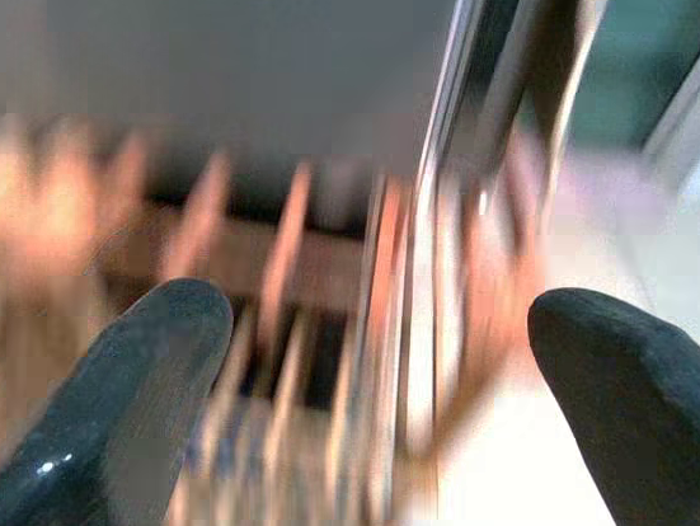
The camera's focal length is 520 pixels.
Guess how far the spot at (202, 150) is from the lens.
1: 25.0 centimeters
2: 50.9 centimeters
1: 25.0 centimeters
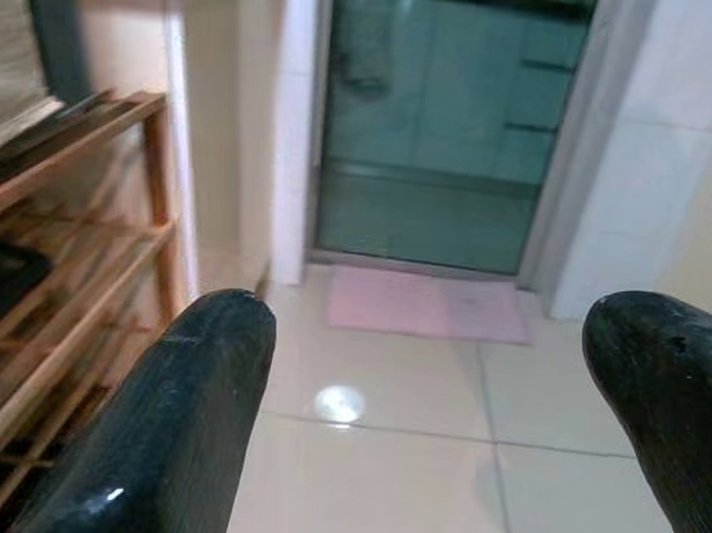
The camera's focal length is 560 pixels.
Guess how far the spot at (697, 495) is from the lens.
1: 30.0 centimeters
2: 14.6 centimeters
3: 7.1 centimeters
3: 7.1 centimeters
